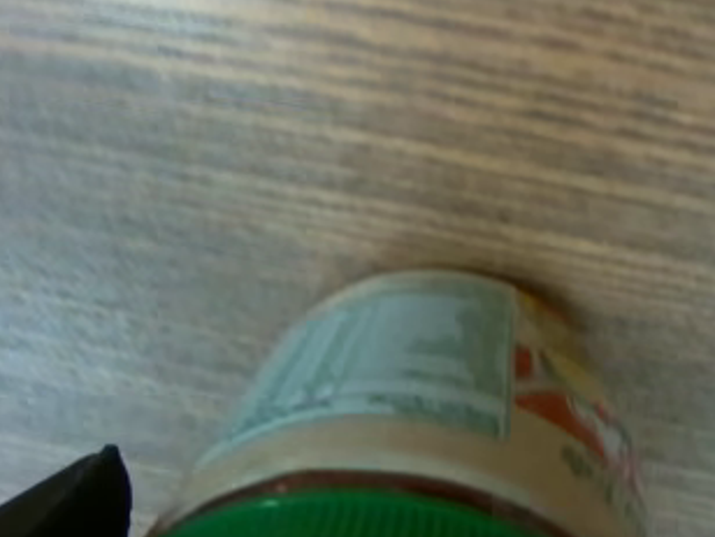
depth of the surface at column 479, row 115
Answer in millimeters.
120 millimeters.

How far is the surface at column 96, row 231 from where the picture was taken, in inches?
5.6 inches.

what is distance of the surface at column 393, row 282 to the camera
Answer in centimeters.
12.7 centimeters.

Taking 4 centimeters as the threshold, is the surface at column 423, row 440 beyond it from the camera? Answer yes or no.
Yes.

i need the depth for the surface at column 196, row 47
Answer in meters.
0.126 meters.

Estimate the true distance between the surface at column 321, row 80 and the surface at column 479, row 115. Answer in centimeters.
2.7 centimeters.

